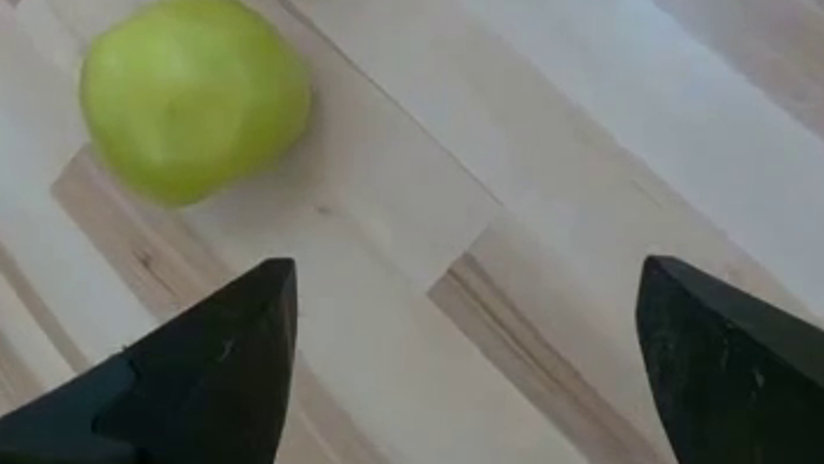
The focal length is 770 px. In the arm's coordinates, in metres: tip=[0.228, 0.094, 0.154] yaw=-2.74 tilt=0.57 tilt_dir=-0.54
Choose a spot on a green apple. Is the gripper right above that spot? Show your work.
Green apple: at (197, 90)
Going straight down, the gripper lands at: (602, 259)
Error right in the picture ≈ -0.118 m
Error up in the picture ≈ 0.054 m
Picture right, in the arm's axes = (cos(yaw), sin(yaw)) = (cos(-2.74), sin(-2.74)) = (-0.920, -0.391)
Picture up, in the arm's axes = (-sin(yaw), cos(yaw)) = (0.391, -0.920)
Move = error right × picture right + error up × picture up = -0.118 × (-0.920, -0.391) + 0.054 × (0.391, -0.920) = (0.130, -0.004) m
New position = tip + move = (0.228, 0.094) + (0.130, -0.004) = (0.358, 0.090) m
Distance to move = √(0.130² + (-0.004)²) = 0.130 m
Lined up (within 0.02 m)? 0.130 ≥ 0.02, so no
